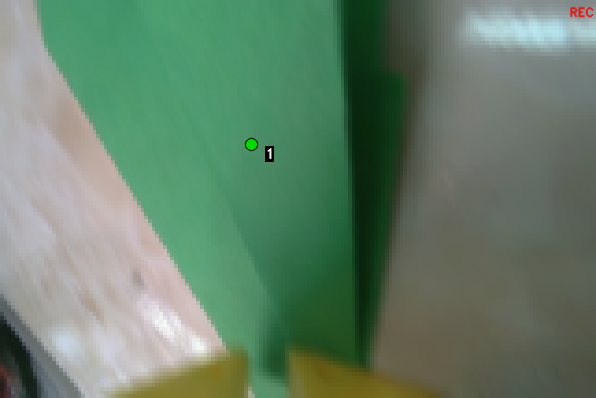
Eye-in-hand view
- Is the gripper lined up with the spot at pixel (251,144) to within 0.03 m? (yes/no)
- No
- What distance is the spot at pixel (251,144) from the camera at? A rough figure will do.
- Its depth is about 0.07 m.
